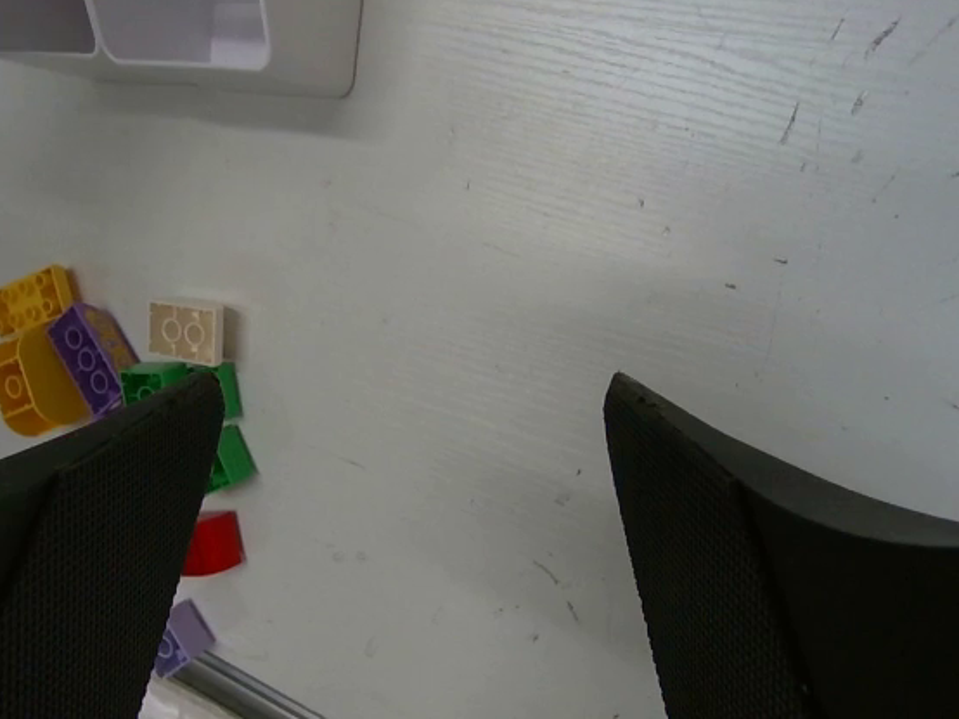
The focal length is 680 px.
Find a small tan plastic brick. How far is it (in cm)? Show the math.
Pixel: (187, 328)
Opposite edges: (185, 358), (187, 299)
Apparent size = sqrt((187 - 185)^2 + (358 - 299)^2) = 59 px
Actual size ≈ 3.3 cm
Depth = focal length * actual size / apparent size = 680 * 3.3 / 59 = 38.0 cm
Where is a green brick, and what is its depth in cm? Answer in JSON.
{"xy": [234, 466], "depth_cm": 37.8}
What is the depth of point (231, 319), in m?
0.388
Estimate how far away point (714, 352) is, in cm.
29.4
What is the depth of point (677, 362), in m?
0.300
